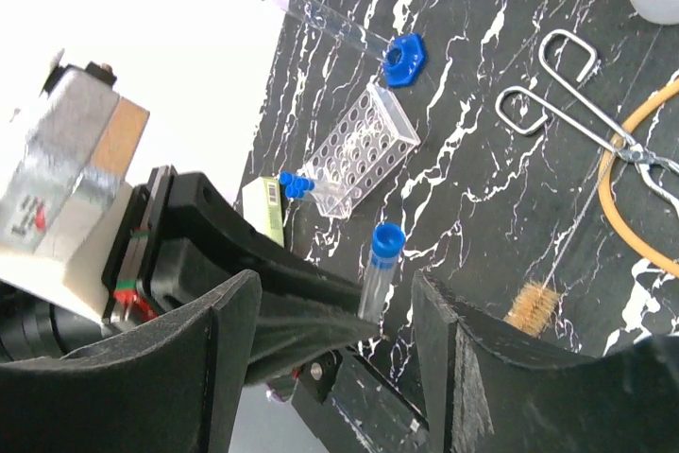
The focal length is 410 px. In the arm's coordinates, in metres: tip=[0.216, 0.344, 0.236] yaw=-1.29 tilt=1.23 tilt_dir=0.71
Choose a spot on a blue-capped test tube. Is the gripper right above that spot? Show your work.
Blue-capped test tube: at (388, 240)
Going straight down, the gripper lands at: (573, 286)
Offset right in the image ≈ 0.001 m
Offset up in the image ≈ 0.016 m
Image right, in the arm's axes = (cos(yaw), sin(yaw)) = (cos(-1.29), sin(-1.29)) = (0.277, -0.961)
Image up, in the arm's axes = (-sin(yaw), cos(yaw)) = (0.961, 0.277)
Move = offset right × image right + offset up × image up = 0.001 × (0.277, -0.961) + 0.016 × (0.961, 0.277) = (0.016, 0.003) m
Goal = tip + move = (0.216, 0.344) + (0.016, 0.003) = (0.232, 0.347) m
Distance to move = √(0.016² + 0.003²) = 0.016 m
Lined up (within 0.02 m)? 0.016 < 0.02, so yes
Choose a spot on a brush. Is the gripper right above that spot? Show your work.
Brush: at (530, 312)
Going straight down, the gripper lands at: (573, 286)
Offset right in the image ≈ -0.026 m
Offset up in the image ≈ -0.018 m
Image right, in the arm's axes = (cos(yaw), sin(yaw)) = (cos(-1.29), sin(-1.29)) = (0.277, -0.961)
Image up, in the arm's axes = (-sin(yaw), cos(yaw)) = (0.961, 0.277)
Move = offset right × image right + offset up × image up = -0.026 × (0.277, -0.961) + (-0.018) × (0.961, 0.277) = (-0.024, 0.020) m
Goal = tip + move = (0.216, 0.344) + (-0.024, 0.020) = (0.192, 0.364) m
Distance to move = √((-0.024)² + 0.020²) = 0.031 m
Lined up (within 0.02 m)? 0.031 ≥ 0.02, so no
